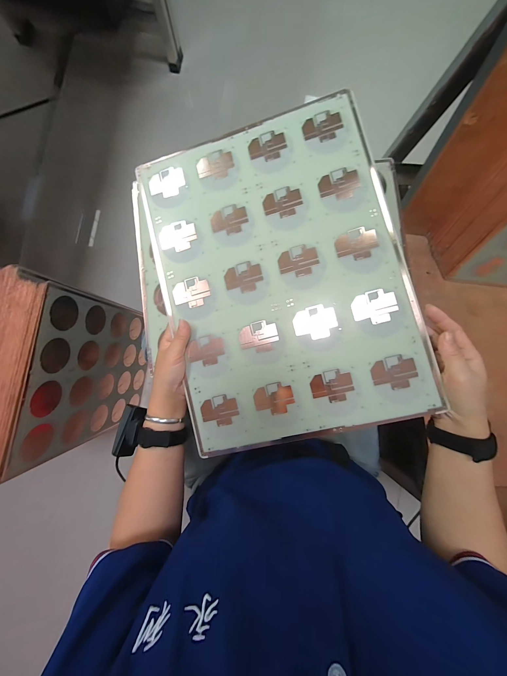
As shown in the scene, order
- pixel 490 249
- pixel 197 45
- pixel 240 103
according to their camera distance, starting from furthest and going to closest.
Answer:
1. pixel 240 103
2. pixel 197 45
3. pixel 490 249

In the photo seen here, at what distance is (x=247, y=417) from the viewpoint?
1.117 feet

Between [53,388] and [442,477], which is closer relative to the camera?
[442,477]

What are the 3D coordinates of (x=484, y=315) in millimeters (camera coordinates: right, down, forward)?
(556, -53, 588)

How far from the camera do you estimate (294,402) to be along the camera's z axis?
33.3 centimetres

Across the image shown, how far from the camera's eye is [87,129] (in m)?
0.866

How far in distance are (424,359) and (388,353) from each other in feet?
0.138

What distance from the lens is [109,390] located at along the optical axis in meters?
0.631

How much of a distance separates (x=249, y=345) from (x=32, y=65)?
1.445 m

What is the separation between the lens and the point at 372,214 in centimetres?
32.7

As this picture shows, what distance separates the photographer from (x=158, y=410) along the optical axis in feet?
1.161

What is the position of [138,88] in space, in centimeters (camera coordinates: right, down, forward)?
(-41.7, -90.8, 88.8)

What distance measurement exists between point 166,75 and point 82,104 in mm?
318

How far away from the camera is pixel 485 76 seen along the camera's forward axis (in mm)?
385

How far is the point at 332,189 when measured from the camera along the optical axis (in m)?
0.336

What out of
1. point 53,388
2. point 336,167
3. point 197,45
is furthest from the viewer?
point 197,45

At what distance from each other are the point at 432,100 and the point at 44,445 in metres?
1.024

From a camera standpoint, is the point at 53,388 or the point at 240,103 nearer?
the point at 53,388

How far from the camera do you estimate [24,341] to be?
1.326 ft

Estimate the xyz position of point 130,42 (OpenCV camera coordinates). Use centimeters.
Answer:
(-41.3, -98.8, 81.6)

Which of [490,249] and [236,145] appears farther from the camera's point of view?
[490,249]

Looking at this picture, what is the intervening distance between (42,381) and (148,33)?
1.164 meters

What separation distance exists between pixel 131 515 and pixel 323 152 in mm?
549
